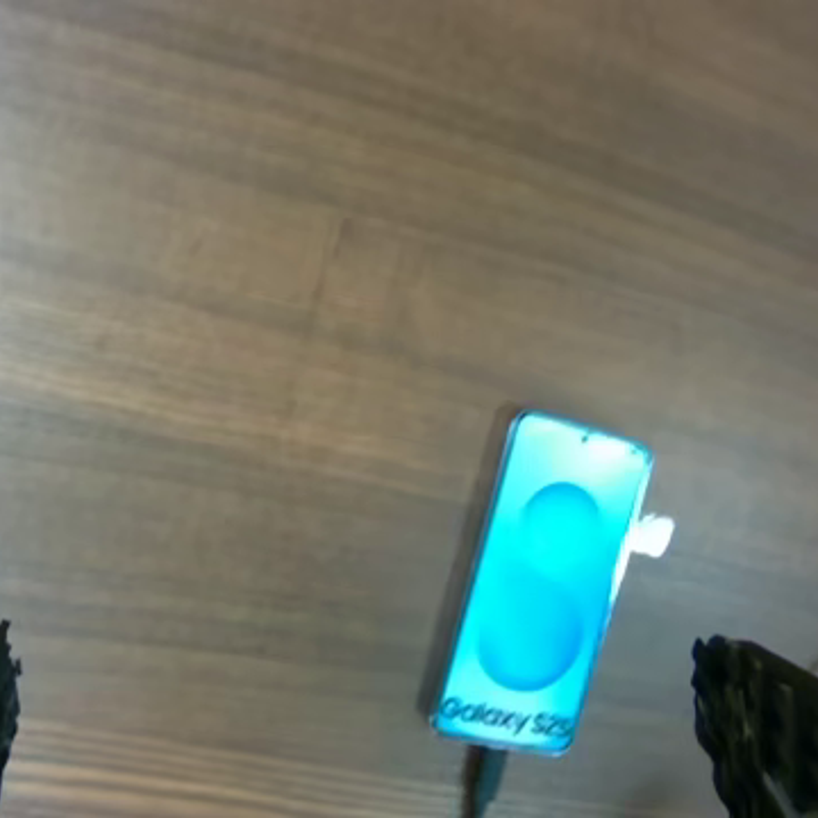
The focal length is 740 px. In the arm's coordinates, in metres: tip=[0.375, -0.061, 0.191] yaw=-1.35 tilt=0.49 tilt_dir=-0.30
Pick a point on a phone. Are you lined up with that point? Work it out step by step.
Phone: pixel (576, 473)
Going straight down, the gripper lands at: (234, 478)
Error right in the image: about 0.148 m
Error up in the image: about 0.000 m
Image right, in the arm's axes = (cos(yaw), sin(yaw)) = (cos(-1.35), sin(-1.35)) = (0.219, -0.976)
Image up, in the arm's axes = (-sin(yaw), cos(yaw)) = (0.976, 0.219)
Move = error right * image right + error up * image up = 0.148 * (0.219, -0.976) + 0.000 * (0.976, 0.219) = (0.032, -0.144) m
New position = tip + move = (0.375, -0.061) + (0.032, -0.144) = (0.407, -0.205) m
Distance to move = sqrt(0.032^2 + (-0.144)^2) = 0.148 m
Lined up (within 0.02 m)? 0.148 >= 0.02, so no
